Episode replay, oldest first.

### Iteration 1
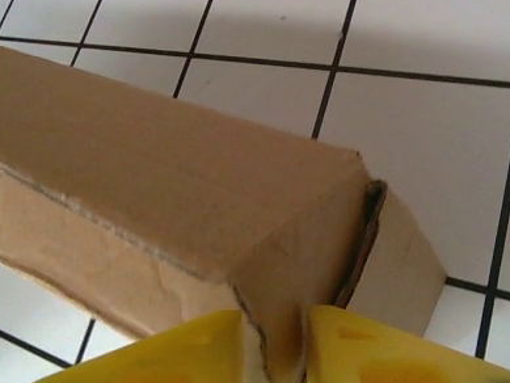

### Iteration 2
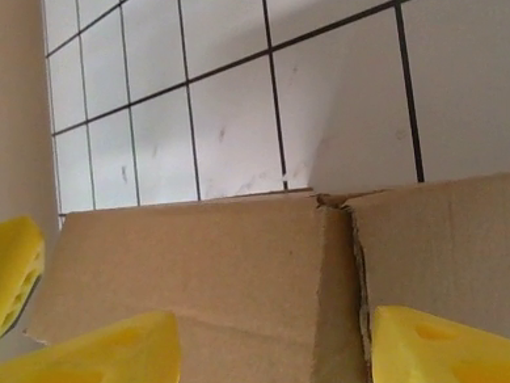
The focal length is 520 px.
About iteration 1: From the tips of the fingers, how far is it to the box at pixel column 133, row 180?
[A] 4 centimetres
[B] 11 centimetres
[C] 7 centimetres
A
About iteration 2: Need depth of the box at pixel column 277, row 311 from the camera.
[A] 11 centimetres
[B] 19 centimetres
A
